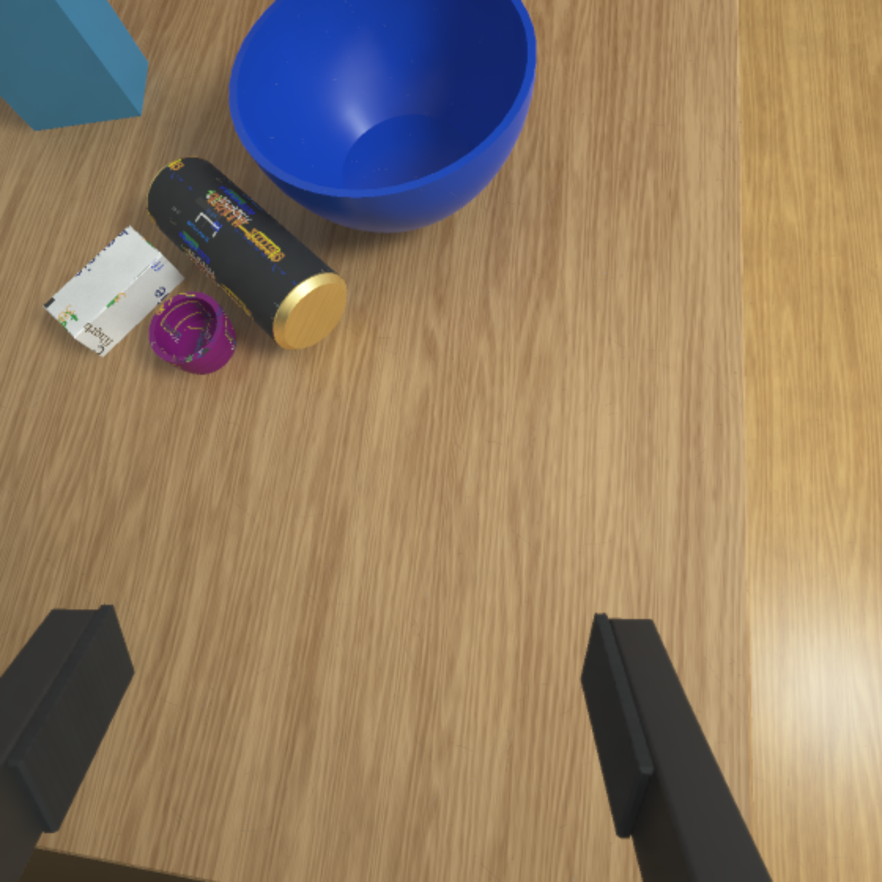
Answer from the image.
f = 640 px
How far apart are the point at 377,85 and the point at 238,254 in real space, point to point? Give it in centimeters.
16.1 centimetres
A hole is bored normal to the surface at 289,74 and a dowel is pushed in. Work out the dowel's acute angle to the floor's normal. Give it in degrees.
70°
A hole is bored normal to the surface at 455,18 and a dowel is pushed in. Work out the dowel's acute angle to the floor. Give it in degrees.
19°
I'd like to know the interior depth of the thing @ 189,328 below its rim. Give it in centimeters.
2.2 centimetres
